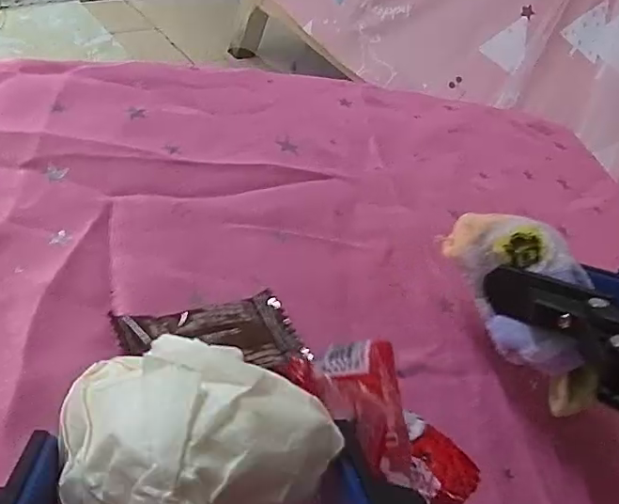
<question>How much is the distance from the crumpled white paper ball seen at (190, 466) to point (200, 54)?</question>
<answer>About 6.5 feet</answer>
<question>Please tell me the depth of the crumpled white paper ball seen at (190, 466) as seen from the camera.</question>
<answer>About 0.3 feet</answer>
<question>Say the depth of point (484, 6).</question>
<answer>About 4.3 feet</answer>
<question>Which is farther from the spot the photo was taken from, point (200, 54) or point (564, 245)?</question>
<answer>Point (200, 54)</answer>
<question>For my depth test, please say which of point (554, 99) and point (243, 181) is the farther object.</question>
<answer>Point (554, 99)</answer>
<question>What is the distance between the camera and point (146, 7)?</question>
<answer>About 6.7 feet</answer>
<question>Estimate the distance from the camera to point (551, 102).</question>
<answer>About 4.1 feet</answer>
